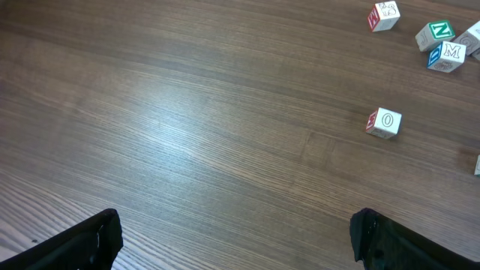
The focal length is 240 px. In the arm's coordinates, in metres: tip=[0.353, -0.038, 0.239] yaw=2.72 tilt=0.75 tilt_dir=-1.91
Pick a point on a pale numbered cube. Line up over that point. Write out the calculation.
Pale numbered cube: pixel (447, 55)
Where the gripper would land: (253, 213)
Gap right in the picture ≈ 0.287 m
Gap up in the picture ≈ 0.223 m
Picture right, in the arm's axes = (cos(yaw), sin(yaw)) = (cos(2.72), sin(2.72)) = (-0.912, 0.409)
Picture up, in the arm's axes = (-sin(yaw), cos(yaw)) = (-0.409, -0.912)
Move = gap right × picture right + gap up × picture up = 0.287 × (-0.912, 0.409) + 0.223 × (-0.409, -0.912) = (-0.353, -0.086) m
New position = tip + move = (0.353, -0.038) + (-0.353, -0.086) = (0.000, -0.124) m
Length of the move = √((-0.353)² + (-0.086)²) = 0.363 m
Already lined up (within 0.02 m)? 0.363 ≥ 0.02, so no
